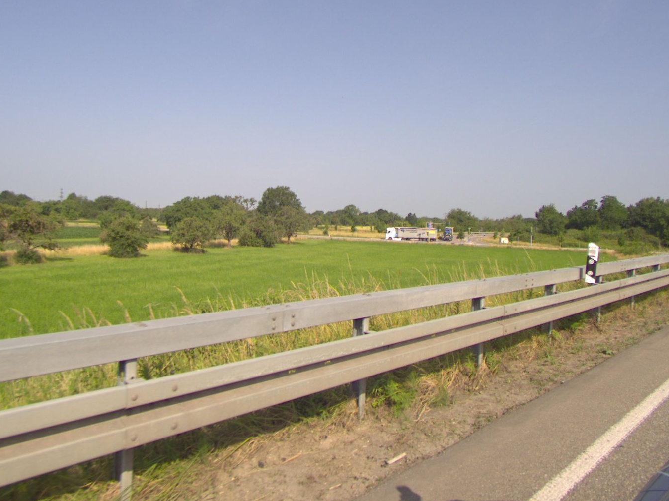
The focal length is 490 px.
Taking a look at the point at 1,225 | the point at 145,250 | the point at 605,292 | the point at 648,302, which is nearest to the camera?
the point at 605,292

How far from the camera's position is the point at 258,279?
45.5m

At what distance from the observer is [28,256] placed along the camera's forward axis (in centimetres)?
5102

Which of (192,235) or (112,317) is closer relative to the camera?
(112,317)

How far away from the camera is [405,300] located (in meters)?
36.9

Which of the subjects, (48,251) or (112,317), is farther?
(48,251)

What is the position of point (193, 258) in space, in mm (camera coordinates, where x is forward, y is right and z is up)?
(64364, -18866, -1051)

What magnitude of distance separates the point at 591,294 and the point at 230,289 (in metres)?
33.2

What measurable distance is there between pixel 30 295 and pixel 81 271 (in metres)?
14.4

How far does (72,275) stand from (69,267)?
8388 millimetres

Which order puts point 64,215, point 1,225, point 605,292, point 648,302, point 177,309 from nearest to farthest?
1. point 605,292
2. point 648,302
3. point 177,309
4. point 1,225
5. point 64,215

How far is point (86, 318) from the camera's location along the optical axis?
24.9 metres

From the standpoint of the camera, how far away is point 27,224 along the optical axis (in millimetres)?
54171

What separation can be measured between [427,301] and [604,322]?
2867 centimetres

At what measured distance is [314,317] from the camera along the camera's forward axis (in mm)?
29124

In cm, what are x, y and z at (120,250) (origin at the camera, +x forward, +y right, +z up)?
(6473, -2929, -7)

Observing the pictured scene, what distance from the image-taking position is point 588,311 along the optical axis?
24.7 ft

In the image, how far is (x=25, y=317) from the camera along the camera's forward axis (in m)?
24.4

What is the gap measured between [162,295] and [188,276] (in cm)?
1188

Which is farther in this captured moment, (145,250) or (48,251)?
(145,250)

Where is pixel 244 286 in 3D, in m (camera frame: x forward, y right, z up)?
(40.37, -7.49, -2.88)

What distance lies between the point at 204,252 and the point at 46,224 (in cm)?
2674

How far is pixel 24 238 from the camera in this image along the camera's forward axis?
5039cm
